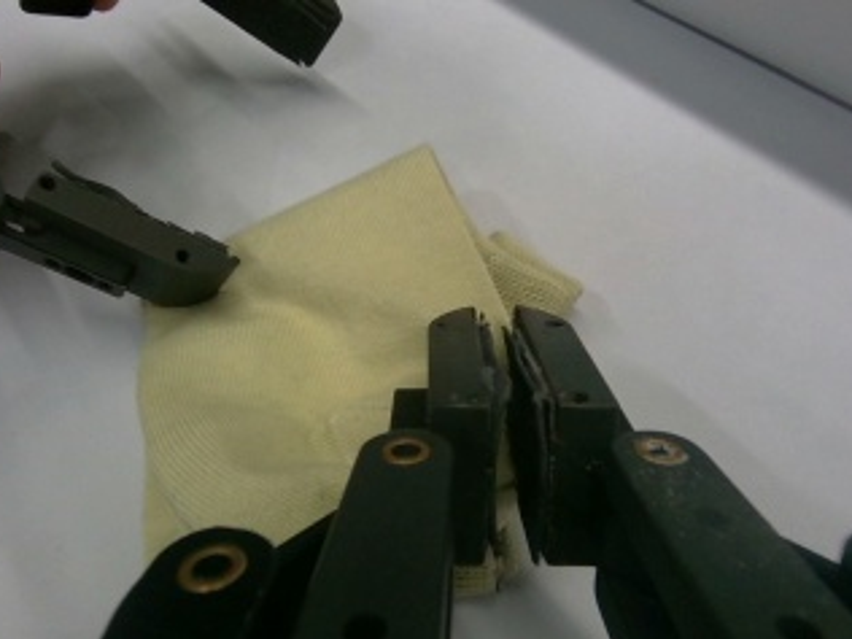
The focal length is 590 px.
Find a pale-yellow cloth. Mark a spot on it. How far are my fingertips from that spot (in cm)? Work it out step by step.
Where the fingertips would meet: pixel (490, 357), depth ~ 11.2 cm
Pale-yellow cloth: pixel (276, 365), depth ~ 10.8 cm
Forward = object depth - fingertip depth = 10.8 - 11.2 = -0.4 cm
Right of the fingertips ~ -4.0 cm
Down from the fingertips ~ 0.1 cm
Straight-line distance = sqrt(forward**2 + right**2 + down**2) = sqrt((-0.4)**2 + (-4.0)**2 + 0.1**2) = 4.0 cm
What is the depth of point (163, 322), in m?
0.123
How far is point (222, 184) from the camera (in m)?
0.175
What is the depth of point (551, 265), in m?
0.142
